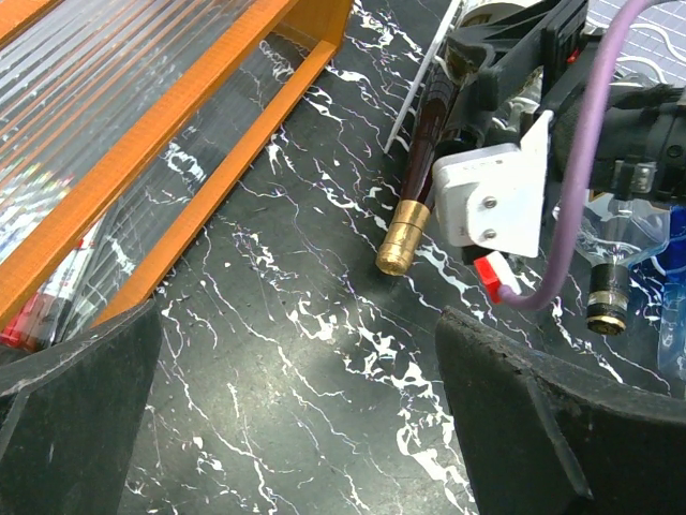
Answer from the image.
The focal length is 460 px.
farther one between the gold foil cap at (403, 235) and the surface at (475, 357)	The gold foil cap at (403, 235).
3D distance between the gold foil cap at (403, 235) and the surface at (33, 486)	343 millimeters.
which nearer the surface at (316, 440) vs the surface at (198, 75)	The surface at (198, 75).
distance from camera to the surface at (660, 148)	236 millimeters.
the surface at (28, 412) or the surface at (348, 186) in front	The surface at (28, 412).
